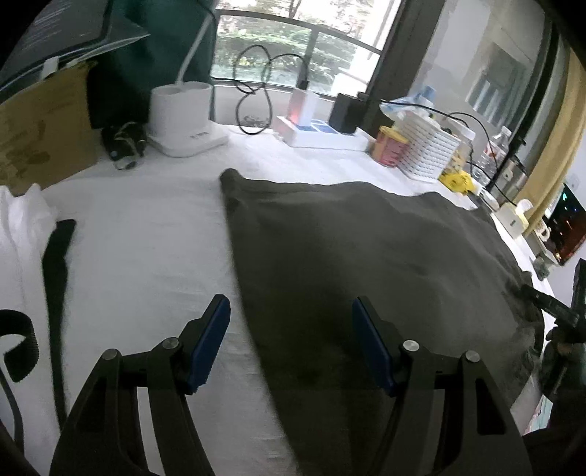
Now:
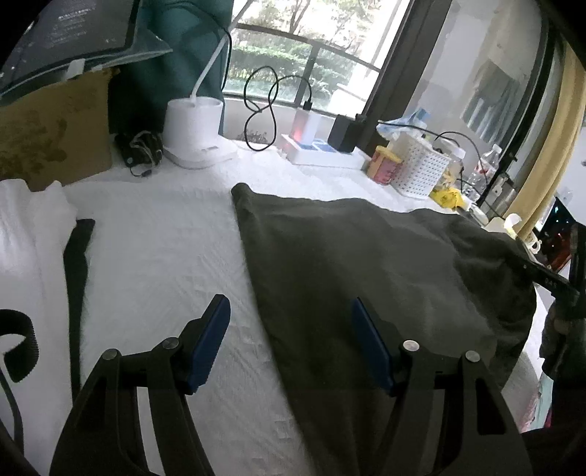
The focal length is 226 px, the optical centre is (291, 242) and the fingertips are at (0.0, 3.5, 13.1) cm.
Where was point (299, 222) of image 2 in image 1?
[294, 211]
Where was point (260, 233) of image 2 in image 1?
[249, 224]
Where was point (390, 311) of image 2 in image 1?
[391, 309]
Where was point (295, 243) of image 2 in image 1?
[289, 234]
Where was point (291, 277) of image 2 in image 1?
[283, 273]
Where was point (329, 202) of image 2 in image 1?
[329, 186]
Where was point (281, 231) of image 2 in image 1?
[273, 221]
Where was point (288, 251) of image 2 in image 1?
[280, 244]
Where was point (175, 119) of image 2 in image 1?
[161, 106]
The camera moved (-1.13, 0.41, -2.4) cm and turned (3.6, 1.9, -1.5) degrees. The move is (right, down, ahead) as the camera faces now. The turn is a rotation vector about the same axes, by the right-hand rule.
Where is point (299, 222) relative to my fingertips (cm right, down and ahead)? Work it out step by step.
Match in image 1: (294, 211)
Lens distortion: small
Corrected for the turn = (294, 211) rotated by (-3.6, -1.9, 1.5) degrees = (287, 225)
Disparity in x = 287 − 299 = -12 px
Pixels from centre = 287 − 291 = -4 px
Depth = (focal length × move right − pixels from centre × move ahead) ÷ disparity = (226 × (-1.13) − (-4) × (-2.4)) ÷ (-12) = (-255.38 − 9.6) ÷ (-12) = -264.98 ÷ (-12) = 22.1 cm
Right of the camera = (x − centre x) × depth ÷ focal length = (299 − 291) × 22.1 ÷ 226 = 0.8 cm
Down from the camera = (y − centre y) × depth ÷ focal length = (222 − 242) × 22.1 ÷ 226 = -2.0 cm
From the fingertips = (right, down, depth) − fingertips = (0.8, -2.0, 22.1) − (0.0, 3.5, 13.1) = (0.8, -5.5, 9.0) cm
Is that point where the fingertips would close? no
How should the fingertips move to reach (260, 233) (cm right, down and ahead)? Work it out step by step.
Match in image 1: (249, 224)
Lens distortion: small
Corrected for the turn = (249, 224) rotated by (-3.6, -1.9, 1.5) degrees = (242, 237)
Disparity in x = 242 − 260 = -18 px
Pixels from centre = 242 − 291 = -49 px
Depth = (focal length × move right − pixels from centre × move ahead) ÷ disparity = (226 × (-1.13) − (-49) × (-2.4)) ÷ (-18) = (-255.38 − 117.6) ÷ (-18) = -372.98 ÷ (-18) = 20.7 cm
Right of the camera = (x − centre x) × depth ÷ focal length = (260 − 291) × 20.7 ÷ 226 = -2.8 cm
Down from the camera = (y − centre y) × depth ÷ focal length = (233 − 242) × 20.7 ÷ 226 = -0.8 cm
From the fingertips = (right, down, depth) − fingertips = (-2.8, -0.8, 20.7) − (0.0, 3.5, 13.1) = (-2.8, -4.3, 7.6) cm
Is that point where the fingertips would close? no
